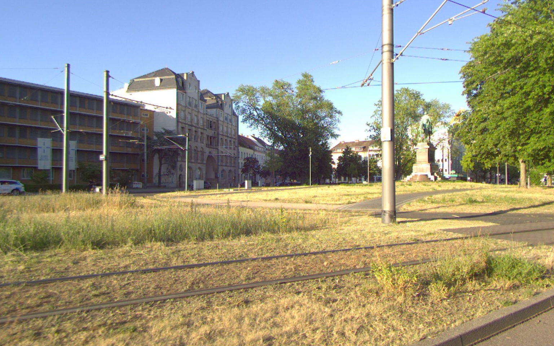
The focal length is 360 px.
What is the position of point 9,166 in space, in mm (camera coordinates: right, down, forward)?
(-41719, -927, 54446)

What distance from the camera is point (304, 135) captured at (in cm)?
6522

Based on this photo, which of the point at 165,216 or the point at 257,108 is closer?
the point at 165,216

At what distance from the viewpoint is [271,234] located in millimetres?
8771

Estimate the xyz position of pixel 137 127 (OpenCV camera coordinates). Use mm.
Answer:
(-28389, -8864, 71330)

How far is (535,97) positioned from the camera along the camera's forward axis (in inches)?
981

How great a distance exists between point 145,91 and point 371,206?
2722 inches

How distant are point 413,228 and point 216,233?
5.60 m

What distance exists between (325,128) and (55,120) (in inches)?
1916

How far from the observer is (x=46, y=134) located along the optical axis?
58.4 metres

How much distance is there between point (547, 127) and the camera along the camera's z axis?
22.7 metres

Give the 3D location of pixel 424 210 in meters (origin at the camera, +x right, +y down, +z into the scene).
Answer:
(6.60, 1.64, 16.11)

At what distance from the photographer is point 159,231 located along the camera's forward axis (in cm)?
834

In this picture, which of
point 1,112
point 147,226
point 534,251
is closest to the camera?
point 534,251

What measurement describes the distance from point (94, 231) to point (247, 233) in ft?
12.0

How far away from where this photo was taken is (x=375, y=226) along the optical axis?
34.4 feet

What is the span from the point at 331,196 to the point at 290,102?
41.3 m

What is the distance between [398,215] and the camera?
1349 cm

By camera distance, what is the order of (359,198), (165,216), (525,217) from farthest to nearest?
1. (359,198)
2. (525,217)
3. (165,216)

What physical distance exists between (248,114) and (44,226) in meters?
61.4

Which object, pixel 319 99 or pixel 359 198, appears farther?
pixel 319 99

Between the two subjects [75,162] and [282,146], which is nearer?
[75,162]

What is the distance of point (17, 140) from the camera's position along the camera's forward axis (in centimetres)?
5512
